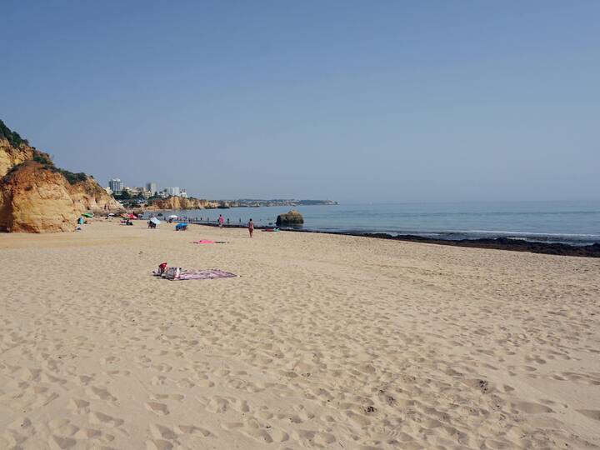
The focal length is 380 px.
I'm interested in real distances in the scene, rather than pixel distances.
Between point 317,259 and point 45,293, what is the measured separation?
1073 centimetres

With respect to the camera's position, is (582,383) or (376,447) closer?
(376,447)

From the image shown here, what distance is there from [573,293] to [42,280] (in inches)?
551

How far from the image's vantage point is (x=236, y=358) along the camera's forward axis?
519cm

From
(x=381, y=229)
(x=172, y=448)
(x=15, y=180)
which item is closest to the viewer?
(x=172, y=448)

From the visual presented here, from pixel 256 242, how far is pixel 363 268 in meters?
12.7

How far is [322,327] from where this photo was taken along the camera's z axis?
6.58 m

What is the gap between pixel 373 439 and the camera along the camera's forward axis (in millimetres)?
3439

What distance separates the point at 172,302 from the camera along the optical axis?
321 inches

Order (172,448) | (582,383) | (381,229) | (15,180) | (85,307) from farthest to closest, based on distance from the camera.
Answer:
(381,229) > (15,180) > (85,307) > (582,383) > (172,448)

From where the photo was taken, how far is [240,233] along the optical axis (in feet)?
123

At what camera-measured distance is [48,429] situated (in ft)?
11.2

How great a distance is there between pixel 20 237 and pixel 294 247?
16.3 m

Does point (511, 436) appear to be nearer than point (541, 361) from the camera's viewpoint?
Yes

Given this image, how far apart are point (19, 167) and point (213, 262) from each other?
22.0m

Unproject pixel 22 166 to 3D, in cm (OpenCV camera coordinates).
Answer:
(-1983, -419, 2719)

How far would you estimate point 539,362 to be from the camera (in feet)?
17.3

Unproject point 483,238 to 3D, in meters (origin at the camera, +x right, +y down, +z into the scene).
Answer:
(15.20, 1.14, 31.53)

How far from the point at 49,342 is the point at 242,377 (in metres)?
3.06

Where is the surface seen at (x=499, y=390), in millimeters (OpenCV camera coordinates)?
(2301, 1907, 4395)

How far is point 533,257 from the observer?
19.8 m

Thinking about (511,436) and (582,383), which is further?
(582,383)

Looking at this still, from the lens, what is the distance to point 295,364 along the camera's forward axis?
16.5 ft
